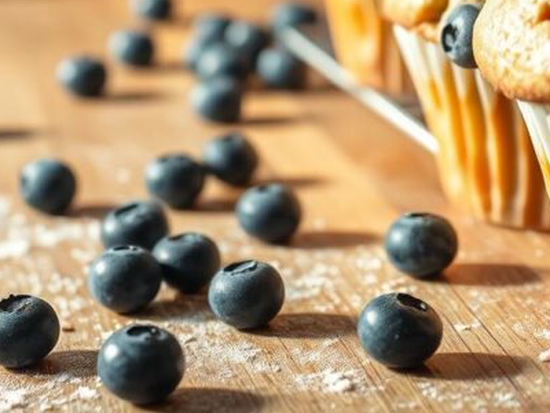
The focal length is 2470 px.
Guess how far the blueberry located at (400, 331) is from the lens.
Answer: 35.7 cm
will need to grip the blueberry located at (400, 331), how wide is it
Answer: 1.3 cm
